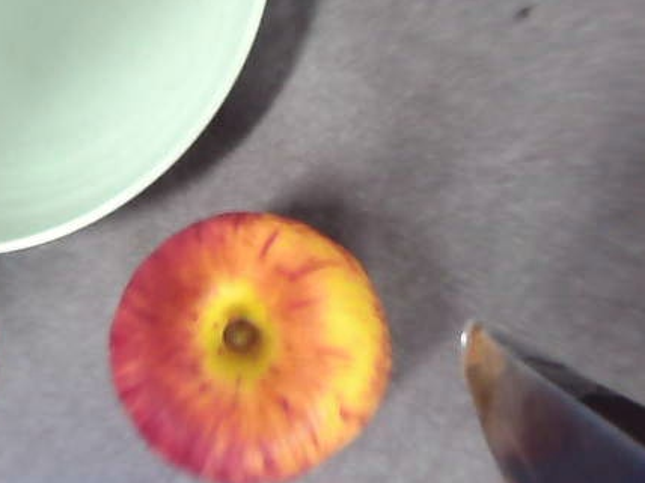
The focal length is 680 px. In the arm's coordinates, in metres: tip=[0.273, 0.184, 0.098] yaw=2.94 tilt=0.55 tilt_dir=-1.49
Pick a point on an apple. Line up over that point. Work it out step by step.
Apple: at (250, 346)
Spot straight below the gripper: (253, 335)
Offset right in the image ~ 0.000 m
Offset up in the image ~ -0.003 m
Image right, in the arm's axes = (cos(yaw), sin(yaw)) = (cos(2.94), sin(2.94)) = (-0.980, 0.200)
Image up, in the arm's axes = (-sin(yaw), cos(yaw)) = (-0.200, -0.980)
Move = offset right * image right + offset up * image up = 0.000 * (-0.980, 0.200) + (-0.003) * (-0.200, -0.980) = (0.001, 0.003) m
Target = tip + move = (0.273, 0.184) + (0.001, 0.003) = (0.274, 0.187) m
Distance to move = sqrt(0.001**2 + 0.003**2) = 0.003 m
Lined up already (within 0.02 m)? 0.003 < 0.02, so yes
